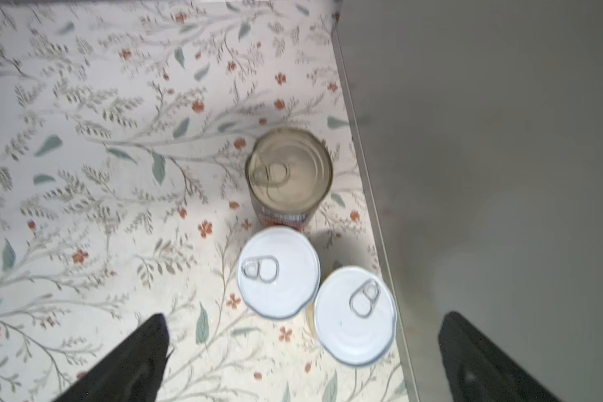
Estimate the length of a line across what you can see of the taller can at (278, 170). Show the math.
Real size: about 7.2 cm
Edges: (248, 156), (327, 194)
Size in the image = sqrt((327 - 248)^2 + (194 - 156)^2) = 88 px
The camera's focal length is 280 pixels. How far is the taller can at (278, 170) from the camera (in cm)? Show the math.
Distance from the camera = focal length * real size / size in the image = 280 * 7.2 / 88 = 22.9 cm
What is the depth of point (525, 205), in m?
0.15
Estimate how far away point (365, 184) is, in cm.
34.2
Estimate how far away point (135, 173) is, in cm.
32.7
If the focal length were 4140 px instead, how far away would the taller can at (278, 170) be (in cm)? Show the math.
Distance from the camera = focal length * real size / size in the image = 4140 * 7.2 / 88 = 338.7 cm
